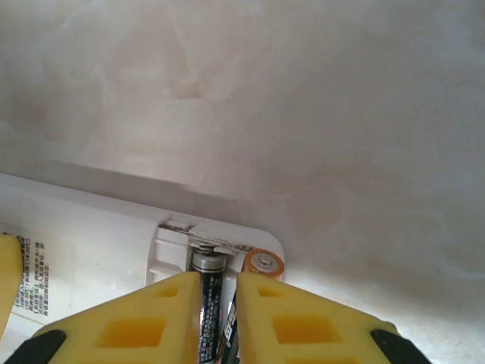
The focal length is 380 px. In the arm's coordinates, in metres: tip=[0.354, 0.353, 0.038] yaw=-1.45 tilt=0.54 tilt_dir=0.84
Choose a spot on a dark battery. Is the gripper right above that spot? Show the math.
Dark battery: at (208, 293)
Where the gripper would land: (237, 269)
Error right in the image ≈ -0.007 m
Error up in the image ≈ -0.007 m
Image right, in the arm's axes = (cos(yaw), sin(yaw)) = (cos(-1.45), sin(-1.45)) = (0.121, -0.993)
Image up, in the arm's axes = (-sin(yaw), cos(yaw)) = (0.993, 0.121)
Move = error right × image right + error up × image up = -0.007 × (0.121, -0.993) + (-0.007) × (0.993, 0.121) = (-0.008, 0.006) m
New position = tip + move = (0.354, 0.353) + (-0.008, 0.006) = (0.346, 0.359) m
Length of the move = √((-0.008)² + 0.006²) = 0.010 m
Lined up (within 0.02 m)? 0.010 < 0.02, so yes
